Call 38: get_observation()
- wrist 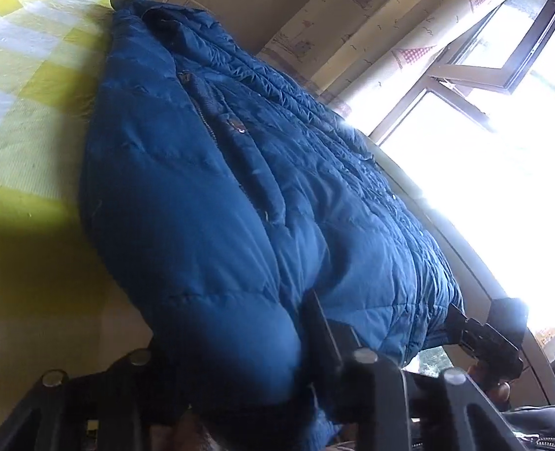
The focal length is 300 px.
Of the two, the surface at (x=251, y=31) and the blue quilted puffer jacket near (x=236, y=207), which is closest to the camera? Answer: The blue quilted puffer jacket near (x=236, y=207)
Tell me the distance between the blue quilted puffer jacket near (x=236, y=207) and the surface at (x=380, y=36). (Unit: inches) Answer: Around 37.6 in
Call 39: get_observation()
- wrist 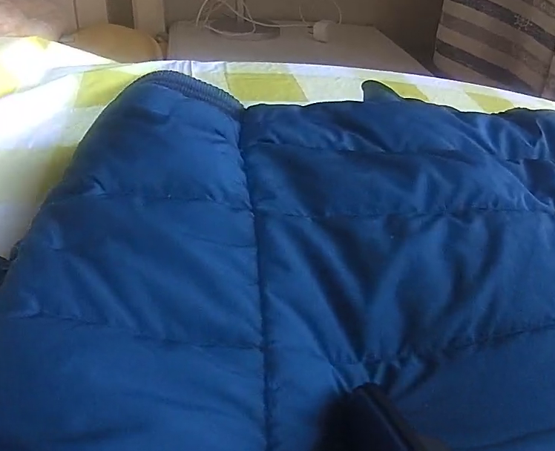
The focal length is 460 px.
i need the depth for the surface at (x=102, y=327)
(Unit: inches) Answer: Around 4.2 in
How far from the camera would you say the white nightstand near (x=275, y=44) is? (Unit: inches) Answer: Around 34.3 in
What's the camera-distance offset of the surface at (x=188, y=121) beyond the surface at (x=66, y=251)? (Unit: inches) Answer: Around 2.3 in
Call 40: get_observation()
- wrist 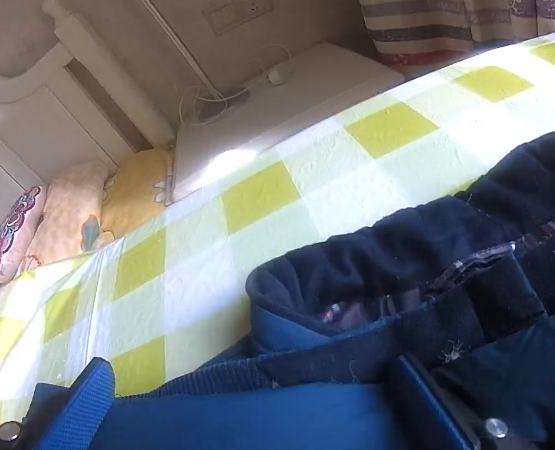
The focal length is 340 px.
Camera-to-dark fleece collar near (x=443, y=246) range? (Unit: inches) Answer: Around 5.5 in
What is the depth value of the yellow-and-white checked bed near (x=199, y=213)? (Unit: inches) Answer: Around 10.9 in
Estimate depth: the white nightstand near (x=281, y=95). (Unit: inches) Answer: Around 28.7 in
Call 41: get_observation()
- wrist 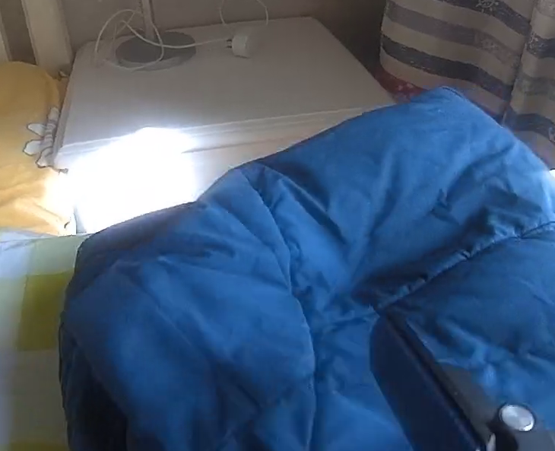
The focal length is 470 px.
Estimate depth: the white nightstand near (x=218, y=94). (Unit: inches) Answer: Around 27.6 in
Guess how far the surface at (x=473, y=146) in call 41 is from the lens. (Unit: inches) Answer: Around 8.2 in
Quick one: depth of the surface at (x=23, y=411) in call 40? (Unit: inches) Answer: Around 8.1 in
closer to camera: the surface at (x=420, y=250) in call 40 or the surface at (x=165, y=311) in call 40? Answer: The surface at (x=420, y=250) in call 40
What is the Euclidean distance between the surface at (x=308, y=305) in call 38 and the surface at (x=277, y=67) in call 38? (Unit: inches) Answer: Around 46.3 in
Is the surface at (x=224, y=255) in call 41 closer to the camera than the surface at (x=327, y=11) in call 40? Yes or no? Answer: Yes
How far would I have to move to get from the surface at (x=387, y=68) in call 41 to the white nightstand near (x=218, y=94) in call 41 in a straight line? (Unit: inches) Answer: Around 11.9 in
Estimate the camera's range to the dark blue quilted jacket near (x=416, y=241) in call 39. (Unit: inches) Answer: Around 5.5 in
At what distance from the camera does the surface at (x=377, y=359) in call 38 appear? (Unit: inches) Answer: Around 3.0 in
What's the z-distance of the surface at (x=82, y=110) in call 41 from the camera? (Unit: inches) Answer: Around 26.3 in
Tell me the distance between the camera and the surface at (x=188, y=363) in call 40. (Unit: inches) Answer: Around 7.0 in
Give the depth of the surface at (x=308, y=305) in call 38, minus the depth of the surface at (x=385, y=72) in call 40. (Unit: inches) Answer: -20.1 in
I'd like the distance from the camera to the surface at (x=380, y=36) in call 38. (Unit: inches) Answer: Around 30.5 in
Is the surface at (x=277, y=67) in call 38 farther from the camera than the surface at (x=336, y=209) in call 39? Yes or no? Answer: Yes
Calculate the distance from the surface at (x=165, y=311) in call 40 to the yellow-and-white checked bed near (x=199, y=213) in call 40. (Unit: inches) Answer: Around 3.7 in
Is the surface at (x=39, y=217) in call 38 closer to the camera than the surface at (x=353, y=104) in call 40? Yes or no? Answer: Yes
